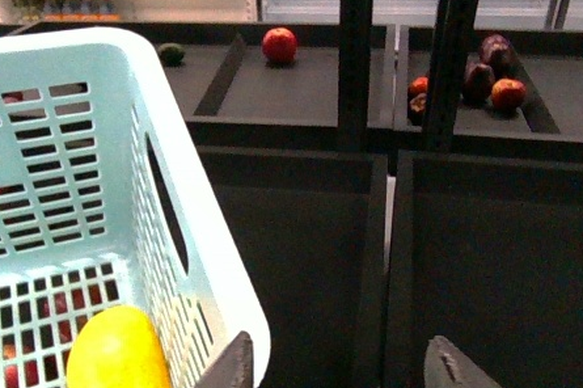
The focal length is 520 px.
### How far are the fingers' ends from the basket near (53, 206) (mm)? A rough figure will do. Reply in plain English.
Straight-line range from the fingertips to the basket near (53, 206): 382 mm.

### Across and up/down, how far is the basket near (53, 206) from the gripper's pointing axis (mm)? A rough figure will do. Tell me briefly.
Go 206 mm to the left and 120 mm down.

